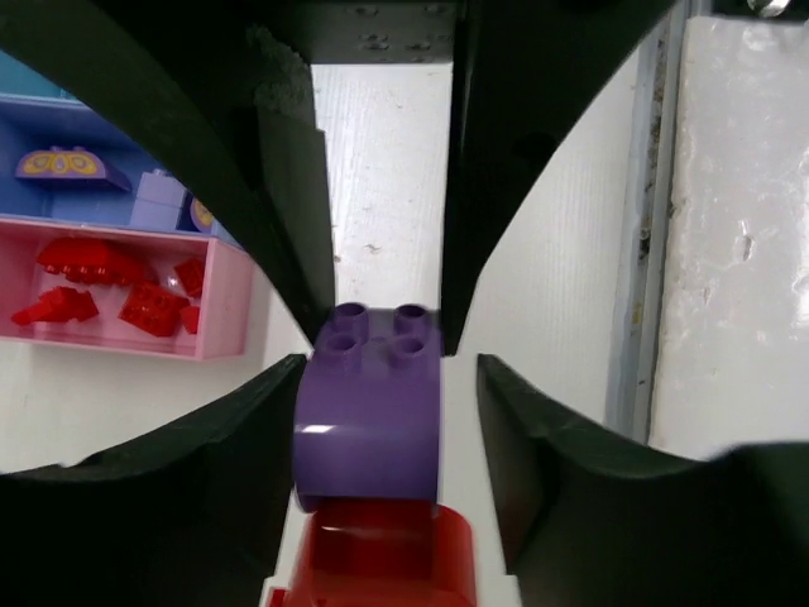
Input: I'm about to grab the purple lego near 369,391. How wide is it? Round it. Tell me briefly.
Output: Roughly 3 centimetres.
Input: Which is the far one, the purple lego near 369,391 or the red studded lego near 60,304? Answer in a sentence.
Output: The red studded lego is the farther one.
